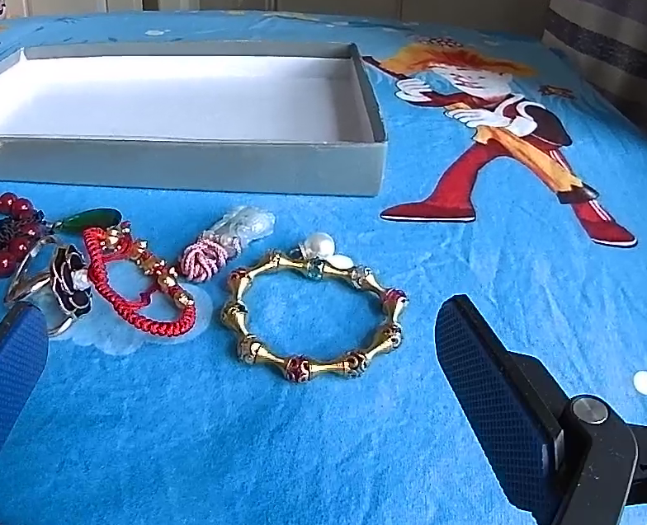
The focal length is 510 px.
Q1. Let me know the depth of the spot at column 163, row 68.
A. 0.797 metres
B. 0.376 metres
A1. B

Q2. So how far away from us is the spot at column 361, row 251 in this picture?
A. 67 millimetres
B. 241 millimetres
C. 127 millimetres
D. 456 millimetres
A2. B

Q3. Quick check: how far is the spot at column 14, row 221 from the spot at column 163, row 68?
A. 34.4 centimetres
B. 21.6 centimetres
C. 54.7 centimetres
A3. B

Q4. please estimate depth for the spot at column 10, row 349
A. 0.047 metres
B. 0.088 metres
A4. B

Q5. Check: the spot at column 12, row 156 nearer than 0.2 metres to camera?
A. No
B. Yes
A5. A

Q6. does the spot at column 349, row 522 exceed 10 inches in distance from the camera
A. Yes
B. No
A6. B

